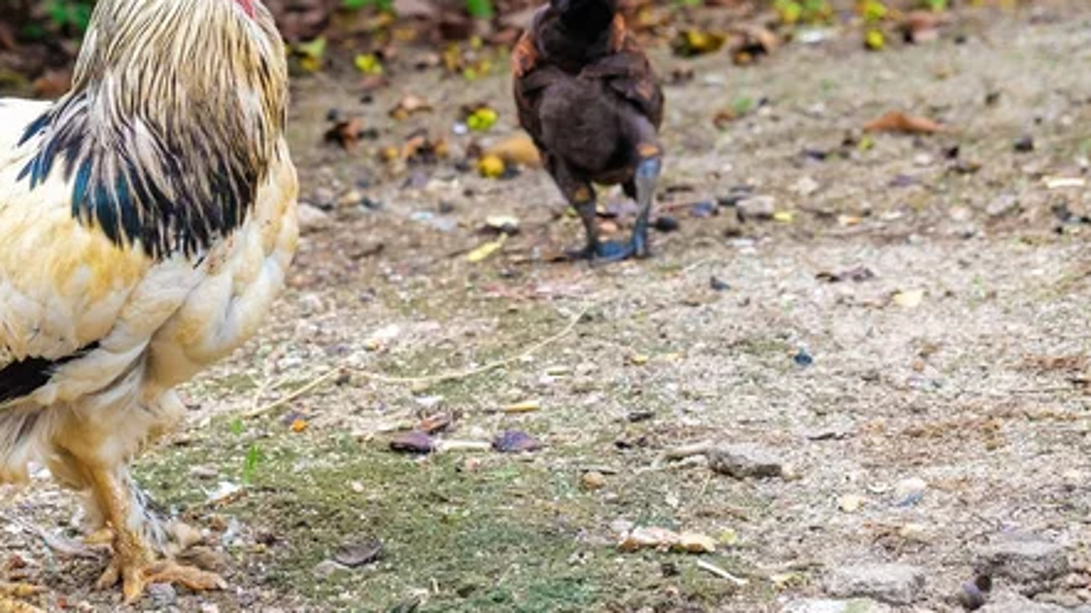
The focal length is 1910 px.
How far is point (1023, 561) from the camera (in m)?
3.951
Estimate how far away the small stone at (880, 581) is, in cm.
396.3
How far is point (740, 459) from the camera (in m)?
4.660
